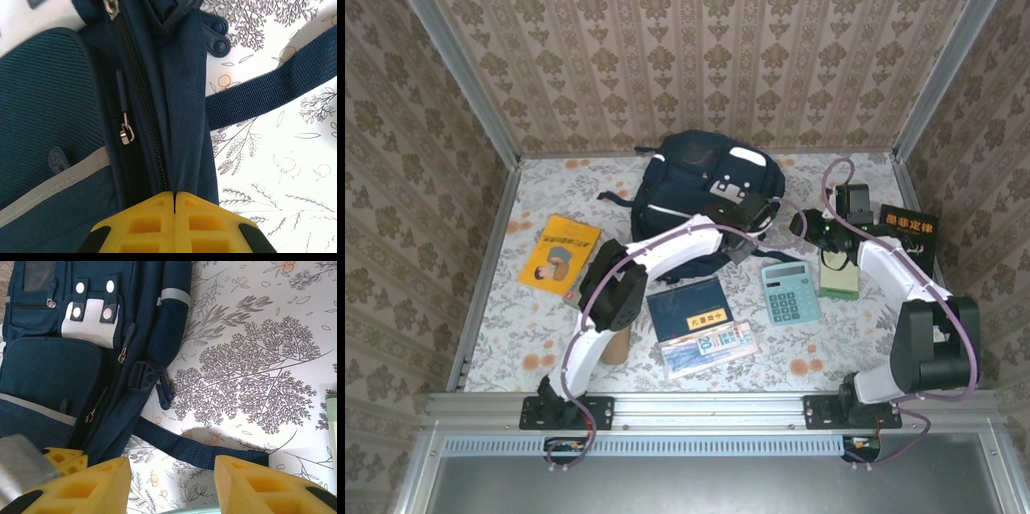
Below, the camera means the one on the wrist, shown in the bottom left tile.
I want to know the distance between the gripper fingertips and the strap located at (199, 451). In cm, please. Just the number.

12.3

